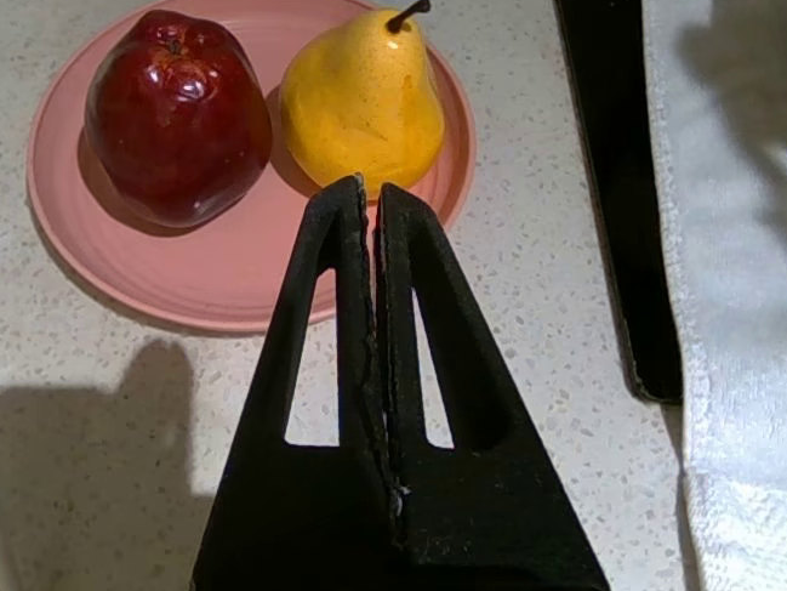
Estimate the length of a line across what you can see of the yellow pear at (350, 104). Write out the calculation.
Physical size ≈ 5.8 cm
Edges: (281, 113), (436, 94)
Size in the image = √((436 − 281)² + (113 − 94)²) = 156 px
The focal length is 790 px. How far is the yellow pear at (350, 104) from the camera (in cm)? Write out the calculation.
Distance = focal length × physical size ÷ size in the image = 790 × 5.8 ÷ 156 = 29.4 cm
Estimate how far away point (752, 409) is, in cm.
27.9
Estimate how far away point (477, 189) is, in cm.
33.7
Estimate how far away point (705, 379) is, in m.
0.28
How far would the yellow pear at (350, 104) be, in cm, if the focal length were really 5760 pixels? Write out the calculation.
Distance = focal length × physical size ÷ size in the image = 5760 × 5.8 ÷ 156 = 214.2 cm
